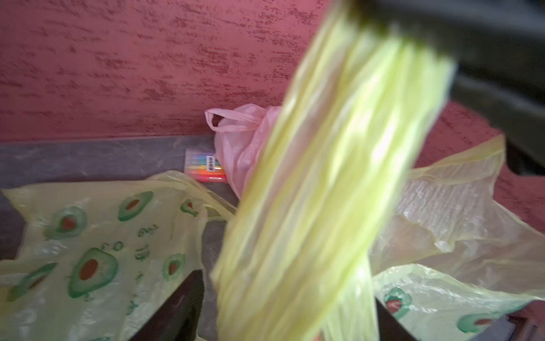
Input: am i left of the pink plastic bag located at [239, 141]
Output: No
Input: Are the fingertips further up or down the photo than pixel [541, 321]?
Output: Up
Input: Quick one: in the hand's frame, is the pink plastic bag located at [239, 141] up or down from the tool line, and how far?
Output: Down by 2.2 inches
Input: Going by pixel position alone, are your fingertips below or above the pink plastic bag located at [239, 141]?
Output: Below
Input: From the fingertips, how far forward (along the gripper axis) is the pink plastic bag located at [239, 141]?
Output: ~13.9 inches
